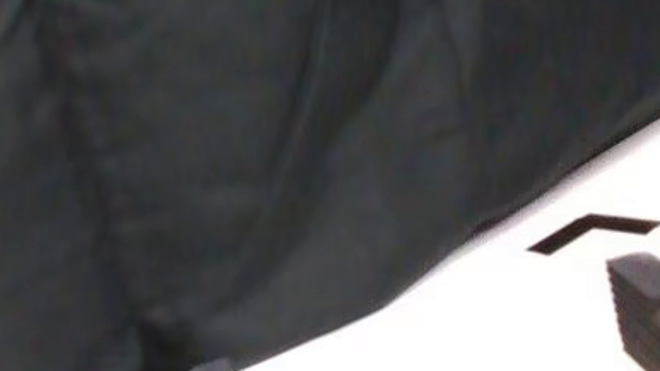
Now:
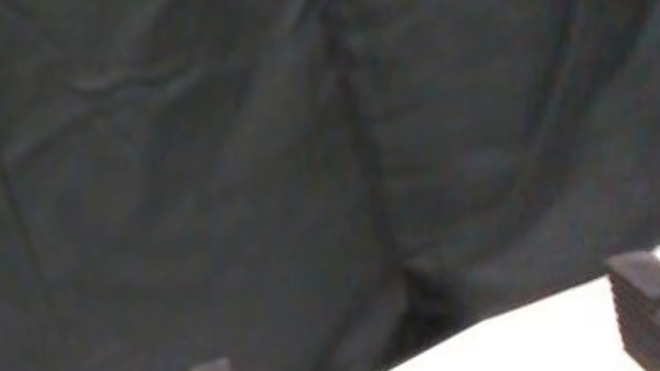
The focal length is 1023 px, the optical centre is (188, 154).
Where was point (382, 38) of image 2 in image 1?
[107, 59]
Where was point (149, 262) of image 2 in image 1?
out of view
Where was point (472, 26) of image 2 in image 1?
[209, 49]
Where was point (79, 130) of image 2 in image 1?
out of view
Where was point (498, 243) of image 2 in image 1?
[240, 291]
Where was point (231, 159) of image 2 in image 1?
out of view
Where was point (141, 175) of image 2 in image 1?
out of view
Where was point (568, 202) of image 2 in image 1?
[314, 245]
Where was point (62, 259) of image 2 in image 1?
out of view
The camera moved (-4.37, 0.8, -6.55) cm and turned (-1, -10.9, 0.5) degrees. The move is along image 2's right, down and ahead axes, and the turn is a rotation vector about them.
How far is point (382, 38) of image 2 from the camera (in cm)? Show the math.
In image 1: (107, 59)
Lens distortion: small
With the camera's turn undone = (107, 59) rotated by (1, 10.9, -0.5) degrees = (301, 40)
Parallax in x = 301 - 382 = -81 px
Pixels from centre = 301 - 188 = 113 px
Depth = (focal length * move right - pixels from centre * move ahead) / parallax = (1023 * (-4.37) - 113 * (-6.55)) / (-81) = (-4470.51 - (-740.15)) / (-81) = -3730.36 / (-81) = 46.1 cm
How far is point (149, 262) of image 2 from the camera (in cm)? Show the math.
In image 1: out of view, so can't triangulate
Depth by eye: about 43.3 cm
